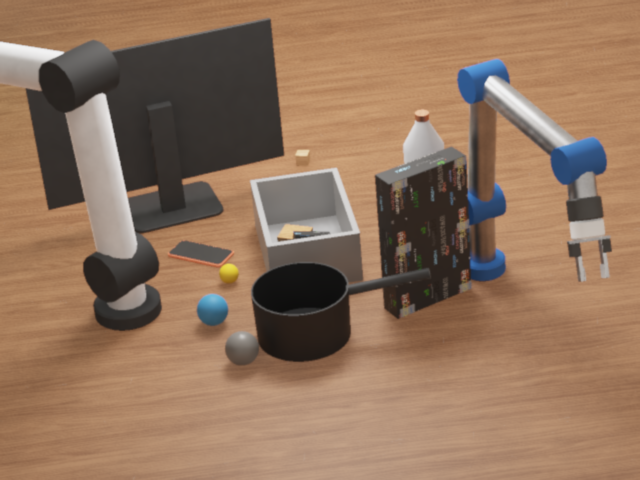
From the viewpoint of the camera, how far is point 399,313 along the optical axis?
3.450m

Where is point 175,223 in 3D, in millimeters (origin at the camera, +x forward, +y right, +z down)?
(3854, -336, -38)

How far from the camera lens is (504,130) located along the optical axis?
4138 mm

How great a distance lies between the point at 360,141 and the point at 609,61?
0.763 m

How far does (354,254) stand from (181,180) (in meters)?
0.532

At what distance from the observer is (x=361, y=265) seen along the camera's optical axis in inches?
140.72

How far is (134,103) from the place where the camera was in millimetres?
3766

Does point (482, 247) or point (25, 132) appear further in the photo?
point (25, 132)

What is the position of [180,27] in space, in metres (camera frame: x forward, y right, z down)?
(4.849, -0.408, -0.621)

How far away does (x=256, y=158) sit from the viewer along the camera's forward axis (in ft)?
12.919

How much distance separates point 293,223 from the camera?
12.535 feet

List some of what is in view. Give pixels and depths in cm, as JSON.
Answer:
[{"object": "monitor", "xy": [175, 122], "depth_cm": 382.3}, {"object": "phone", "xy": [201, 253], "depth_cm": 372.8}]

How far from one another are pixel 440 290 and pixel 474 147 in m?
0.314

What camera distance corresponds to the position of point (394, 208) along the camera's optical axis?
3.323 m

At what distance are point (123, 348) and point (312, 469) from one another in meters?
0.587

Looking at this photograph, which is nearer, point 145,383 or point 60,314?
point 145,383

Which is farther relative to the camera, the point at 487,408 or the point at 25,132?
the point at 25,132

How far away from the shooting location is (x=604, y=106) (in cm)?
420.7
